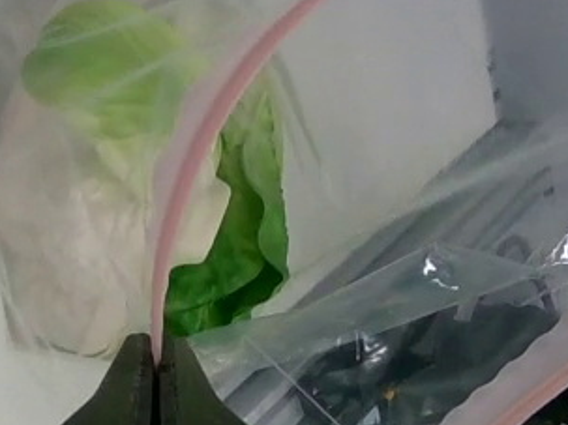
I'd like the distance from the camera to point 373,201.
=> It's 59 cm away.
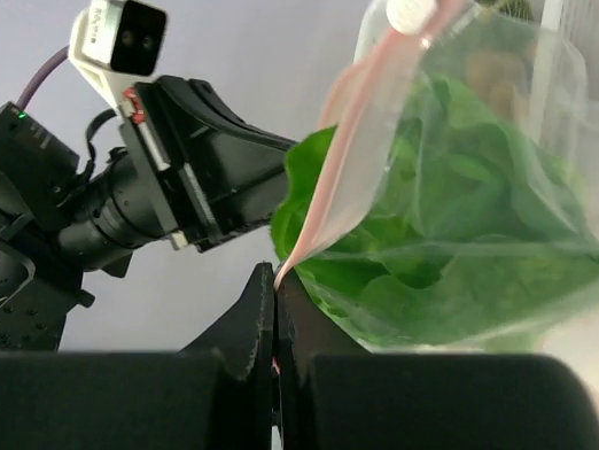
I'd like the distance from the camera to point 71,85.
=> It's 55 cm away.
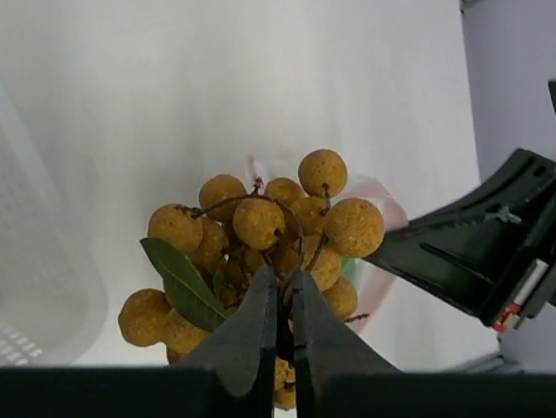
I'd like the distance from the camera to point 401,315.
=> It's 70 cm away.
